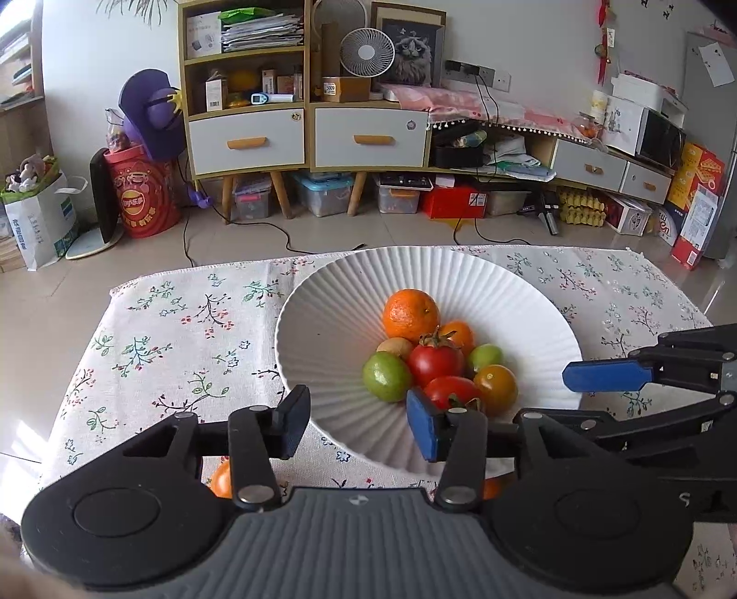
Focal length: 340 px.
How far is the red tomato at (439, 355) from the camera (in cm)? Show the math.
Real size ≈ 3.2 cm
Opposite edges: (409, 367), (458, 348)
Apparent size = sqrt((458 - 409)^2 + (367 - 348)^2) = 53 px
Distance from the camera = focal length * real size / apparent size = 340 * 3.2 / 53 = 20.5 cm
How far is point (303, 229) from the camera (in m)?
1.101
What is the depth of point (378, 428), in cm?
17.8
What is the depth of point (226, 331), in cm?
27.2
